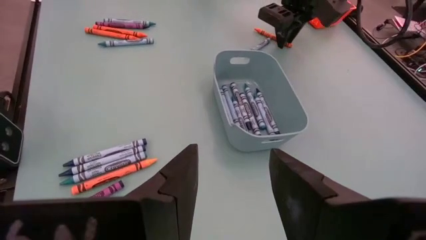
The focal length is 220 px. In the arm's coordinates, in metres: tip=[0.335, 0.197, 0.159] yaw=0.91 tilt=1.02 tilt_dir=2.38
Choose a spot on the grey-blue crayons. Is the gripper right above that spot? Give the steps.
Grey-blue crayons: pixel (246, 109)
Where the gripper would land: (203, 225)
Offset right in the image ≈ 0.059 m
Offset up in the image ≈ 0.165 m
Image right, in the arm's axes = (cos(yaw), sin(yaw)) = (cos(0.91), sin(0.91)) = (0.614, 0.790)
Image up, in the arm's axes = (-sin(yaw), cos(yaw)) = (-0.790, 0.614)
Move = offset right × image right + offset up × image up = 0.059 × (0.614, 0.790) + 0.165 × (-0.790, 0.614) = (-0.094, 0.148) m
New position = tip + move = (0.335, 0.197) + (-0.094, 0.148) = (0.241, 0.345) m
Distance to move = √((-0.094)² + 0.148²) = 0.175 m
Lined up (within 0.02 m)? 0.175 ≥ 0.02, so no
